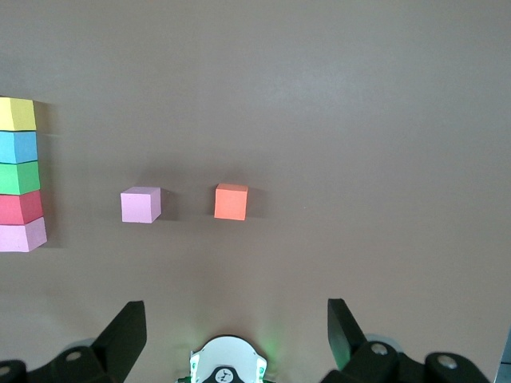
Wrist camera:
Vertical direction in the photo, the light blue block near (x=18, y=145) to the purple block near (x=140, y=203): down.
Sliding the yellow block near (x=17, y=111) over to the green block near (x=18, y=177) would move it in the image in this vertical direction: down.
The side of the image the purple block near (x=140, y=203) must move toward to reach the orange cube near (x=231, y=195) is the right.
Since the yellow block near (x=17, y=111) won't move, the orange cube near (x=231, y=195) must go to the left in the image to meet it.
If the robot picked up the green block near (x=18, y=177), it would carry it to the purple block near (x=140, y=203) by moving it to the right in the frame.
